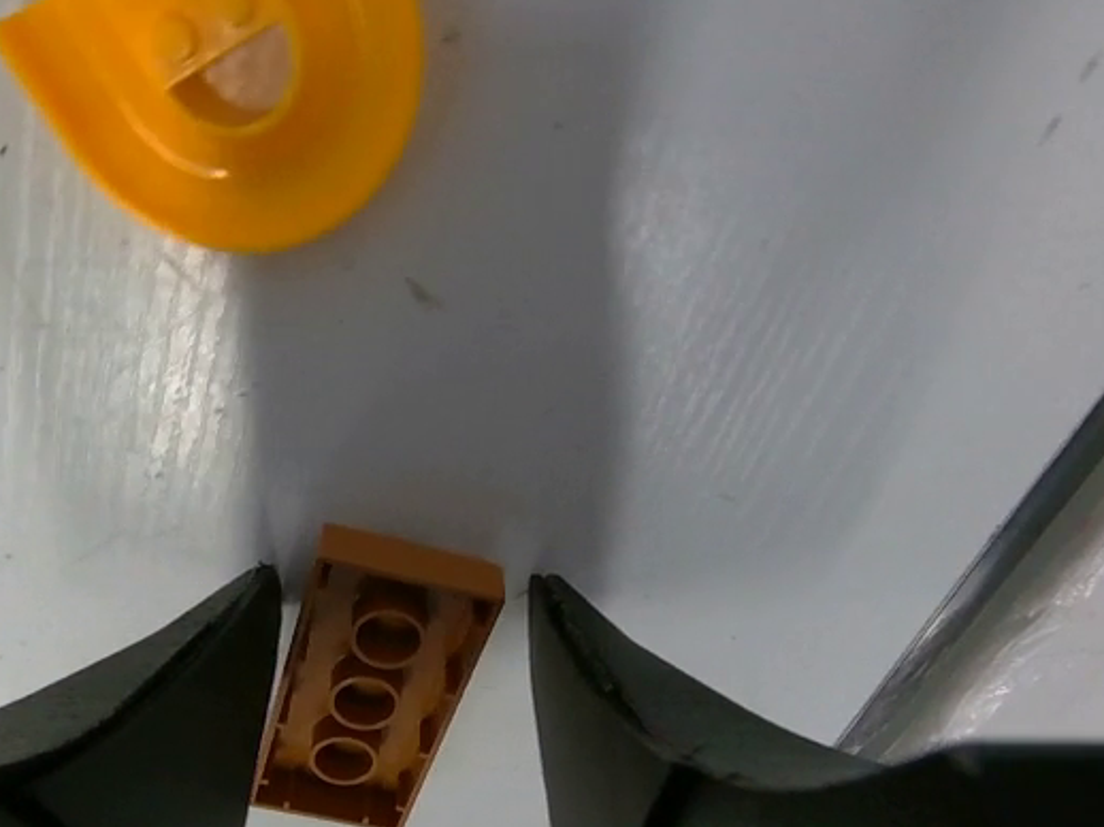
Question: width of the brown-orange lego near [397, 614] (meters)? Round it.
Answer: 0.03 m

